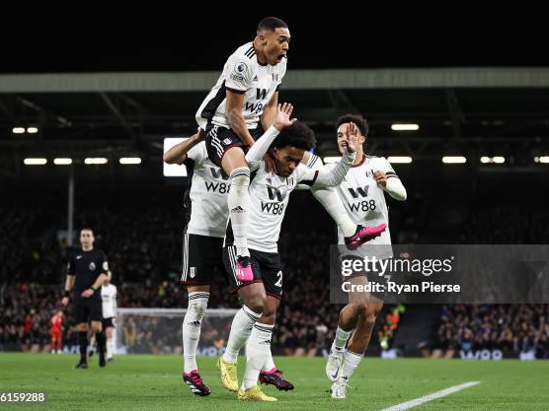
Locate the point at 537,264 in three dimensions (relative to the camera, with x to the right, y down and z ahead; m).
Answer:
(7.82, 1.76, 31.68)

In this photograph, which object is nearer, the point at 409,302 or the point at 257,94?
the point at 257,94

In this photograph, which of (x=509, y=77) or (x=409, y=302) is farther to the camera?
(x=409, y=302)

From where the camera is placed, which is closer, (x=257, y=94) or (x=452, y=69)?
(x=257, y=94)

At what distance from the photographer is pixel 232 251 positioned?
8063 millimetres

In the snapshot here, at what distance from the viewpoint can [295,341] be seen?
30468mm

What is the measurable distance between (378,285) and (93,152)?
22955mm

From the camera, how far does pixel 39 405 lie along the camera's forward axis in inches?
287

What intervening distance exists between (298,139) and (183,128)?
23048mm

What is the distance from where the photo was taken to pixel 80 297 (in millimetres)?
16096

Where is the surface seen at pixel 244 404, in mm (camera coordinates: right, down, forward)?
(-212, 1406, 7516)

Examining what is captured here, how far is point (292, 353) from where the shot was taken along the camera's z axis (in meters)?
29.9

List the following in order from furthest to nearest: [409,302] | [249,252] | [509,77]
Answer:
[409,302] → [509,77] → [249,252]

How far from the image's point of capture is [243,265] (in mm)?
7942

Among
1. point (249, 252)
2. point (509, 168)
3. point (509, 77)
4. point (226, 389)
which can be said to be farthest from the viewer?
point (509, 168)

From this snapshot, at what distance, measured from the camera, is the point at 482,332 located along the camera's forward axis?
96.8 feet

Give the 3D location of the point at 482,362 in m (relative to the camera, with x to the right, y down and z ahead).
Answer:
(4.70, 3.55, 24.09)

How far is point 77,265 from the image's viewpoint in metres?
16.3

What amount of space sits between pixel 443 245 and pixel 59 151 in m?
13.7

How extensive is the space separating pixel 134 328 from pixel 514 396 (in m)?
18.7

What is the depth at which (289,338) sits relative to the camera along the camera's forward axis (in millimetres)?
30562

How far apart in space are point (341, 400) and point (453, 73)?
19215mm

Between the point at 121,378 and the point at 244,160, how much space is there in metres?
5.12
